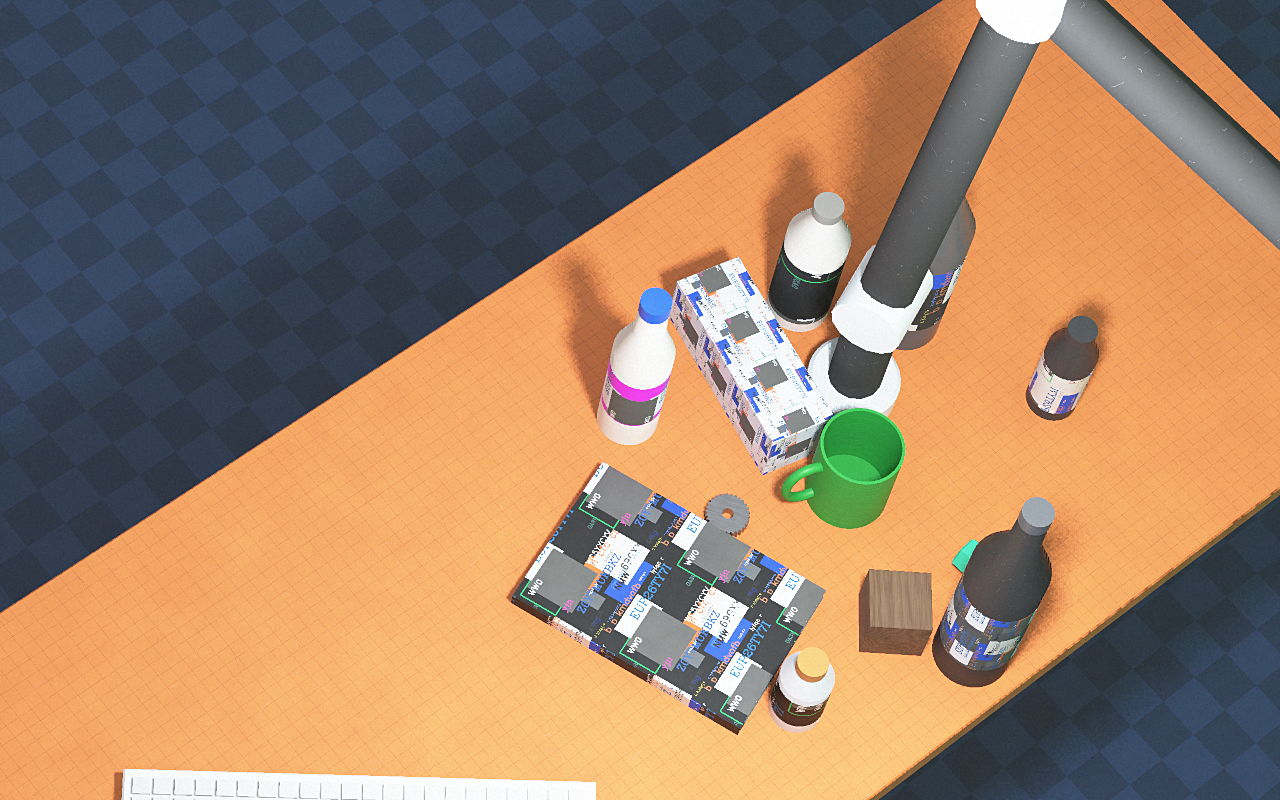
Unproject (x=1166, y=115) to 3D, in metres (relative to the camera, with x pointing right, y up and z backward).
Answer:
(0.429, 0.232, -2.944)

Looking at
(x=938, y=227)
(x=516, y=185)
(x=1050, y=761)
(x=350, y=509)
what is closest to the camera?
(x=938, y=227)

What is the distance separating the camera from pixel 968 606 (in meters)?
3.332

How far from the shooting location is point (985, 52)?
3.005 m

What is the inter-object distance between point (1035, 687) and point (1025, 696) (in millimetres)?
17

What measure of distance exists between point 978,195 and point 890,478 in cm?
41.2

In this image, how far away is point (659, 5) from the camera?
4568mm

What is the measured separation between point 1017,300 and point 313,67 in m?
1.163

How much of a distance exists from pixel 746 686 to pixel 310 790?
16.68 inches

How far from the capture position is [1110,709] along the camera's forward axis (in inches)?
164.44

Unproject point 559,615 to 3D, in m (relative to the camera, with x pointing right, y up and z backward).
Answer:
(-0.076, -0.204, -3.416)

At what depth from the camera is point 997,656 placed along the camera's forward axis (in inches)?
133.50

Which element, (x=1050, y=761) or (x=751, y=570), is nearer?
(x=751, y=570)

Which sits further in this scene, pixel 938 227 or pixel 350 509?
pixel 350 509

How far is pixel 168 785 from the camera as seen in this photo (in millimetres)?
3288

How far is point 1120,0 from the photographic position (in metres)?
3.857

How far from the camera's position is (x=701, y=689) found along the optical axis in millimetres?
3398
